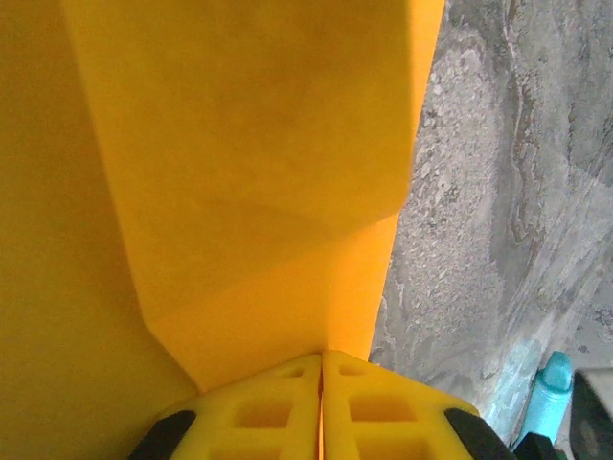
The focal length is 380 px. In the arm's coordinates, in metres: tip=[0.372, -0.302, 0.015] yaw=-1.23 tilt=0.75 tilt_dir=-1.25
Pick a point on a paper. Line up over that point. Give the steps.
Paper: at (249, 172)
Where the gripper would land: (313, 369)
Error right in the image ≈ -0.014 m
Error up in the image ≈ 0.055 m
Image right, in the arm's axes = (cos(yaw), sin(yaw)) = (cos(-1.23), sin(-1.23)) = (0.334, -0.942)
Image up, in the arm's axes = (-sin(yaw), cos(yaw)) = (0.942, 0.334)
Move = error right · image right + error up · image up = -0.014 · (0.334, -0.942) + 0.055 · (0.942, 0.334) = (0.047, 0.032) m
Target = tip + move = (0.372, -0.302) + (0.047, 0.032) = (0.419, -0.270) m
Length of the move = √(0.047² + 0.032²) = 0.057 m
Already lined up (within 0.02 m)? 0.057 ≥ 0.02, so no
